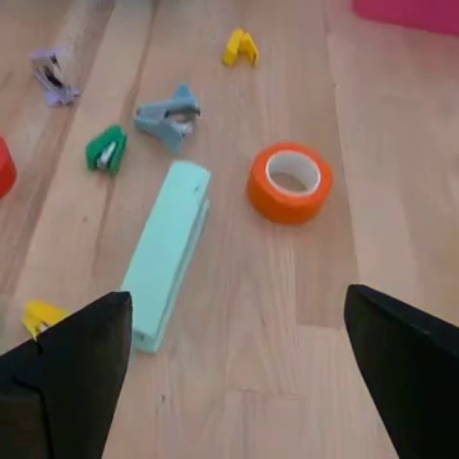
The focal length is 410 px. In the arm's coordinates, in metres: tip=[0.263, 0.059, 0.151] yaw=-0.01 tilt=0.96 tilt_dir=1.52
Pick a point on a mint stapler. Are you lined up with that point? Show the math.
Mint stapler: pixel (170, 249)
Spot straight below the gripper: (197, 415)
Error right in the picture ≈ -0.020 m
Error up in the picture ≈ 0.081 m
Picture right, in the arm's axes = (cos(yaw), sin(yaw)) = (cos(-0.01), sin(-0.01)) = (1.000, -0.010)
Picture up, in the arm's axes = (-sin(yaw), cos(yaw)) = (0.010, 1.000)
Move = error right × picture right + error up × picture up = -0.020 × (1.000, -0.010) + 0.081 × (0.010, 1.000) = (-0.019, 0.081) m
Target = tip + move = (0.263, 0.059) + (-0.019, 0.081) = (0.244, 0.140) m
Distance to move = √((-0.019)² + 0.081²) = 0.083 m
Lined up (within 0.02 m)? 0.083 ≥ 0.02, so no
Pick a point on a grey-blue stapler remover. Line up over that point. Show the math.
Grey-blue stapler remover: pixel (168, 115)
Spot straight below the gripper: (197, 415)
Error right in the picture ≈ -0.027 m
Error up in the picture ≈ 0.227 m
Picture right, in the arm's axes = (cos(yaw), sin(yaw)) = (cos(-0.01), sin(-0.01)) = (1.000, -0.010)
Picture up, in the arm's axes = (-sin(yaw), cos(yaw)) = (0.010, 1.000)
Move = error right × picture right + error up × picture up = -0.027 × (1.000, -0.010) + 0.227 × (0.010, 1.000) = (-0.025, 0.227) m
Target = tip + move = (0.263, 0.059) + (-0.025, 0.227) = (0.238, 0.286) m
Distance to move = √((-0.025)² + 0.227²) = 0.228 m
Lined up before the move (within 0.02 m)? 0.228 ≥ 0.02, so no
